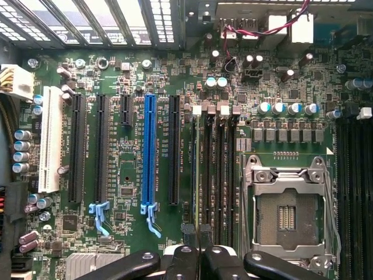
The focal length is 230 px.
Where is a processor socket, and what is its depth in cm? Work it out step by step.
Location: (287, 216)
Edges: (241, 214), (331, 214)
Apparent size = 331 - 241 = 90 px
True size ≈ 7.7 cm
Distance = focal length * true size / apparent size = 230 * 7.7 / 90 = 19.7 cm
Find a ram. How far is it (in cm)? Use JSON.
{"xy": [194, 175], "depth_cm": 19.4}
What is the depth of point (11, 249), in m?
0.176
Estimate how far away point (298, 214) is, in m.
0.192
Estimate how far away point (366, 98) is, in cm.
20.0
